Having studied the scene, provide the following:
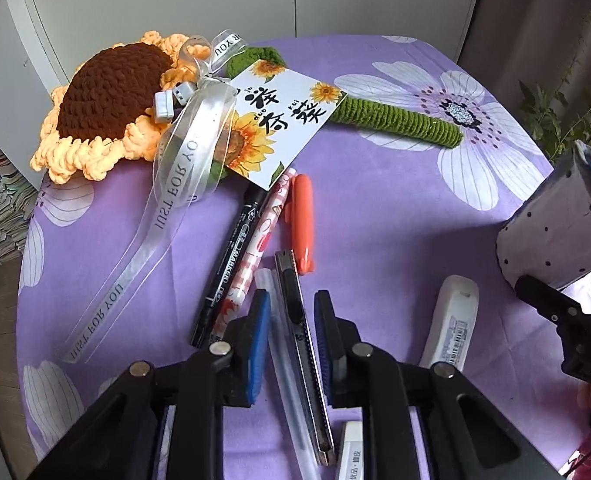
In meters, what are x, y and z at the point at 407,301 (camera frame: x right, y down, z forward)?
(0.066, 0.037, 0.145)

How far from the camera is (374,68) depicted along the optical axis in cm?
26.4

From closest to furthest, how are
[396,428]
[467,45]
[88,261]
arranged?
[396,428] < [88,261] < [467,45]

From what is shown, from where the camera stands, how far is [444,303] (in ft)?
0.424

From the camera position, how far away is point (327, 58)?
0.275 m

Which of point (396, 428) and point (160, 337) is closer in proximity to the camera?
point (396, 428)

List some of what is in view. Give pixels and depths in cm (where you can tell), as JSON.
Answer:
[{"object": "orange marker", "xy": [302, 225], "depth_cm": 15.7}, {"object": "purple flowered cloth", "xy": [383, 229], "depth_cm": 16.7}, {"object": "black marker", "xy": [230, 260], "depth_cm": 15.2}, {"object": "card", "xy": [278, 121], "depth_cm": 17.8}, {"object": "eraser", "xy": [350, 478]}, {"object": "grey utility knife", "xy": [302, 334], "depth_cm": 13.2}]

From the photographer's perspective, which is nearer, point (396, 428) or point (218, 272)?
point (396, 428)

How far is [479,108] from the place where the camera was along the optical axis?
238 millimetres

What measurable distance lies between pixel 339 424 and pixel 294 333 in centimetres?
5.7

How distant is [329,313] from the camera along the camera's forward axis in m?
0.098

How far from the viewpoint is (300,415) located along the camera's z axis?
117 mm

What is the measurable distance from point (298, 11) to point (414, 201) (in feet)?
1.703

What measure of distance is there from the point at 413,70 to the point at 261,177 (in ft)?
0.892

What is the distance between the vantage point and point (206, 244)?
16.4cm

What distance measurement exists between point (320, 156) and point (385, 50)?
252mm

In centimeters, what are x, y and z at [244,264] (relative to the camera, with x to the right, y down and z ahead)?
(-2.9, 1.4, 15.0)

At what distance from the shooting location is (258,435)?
0.113 meters
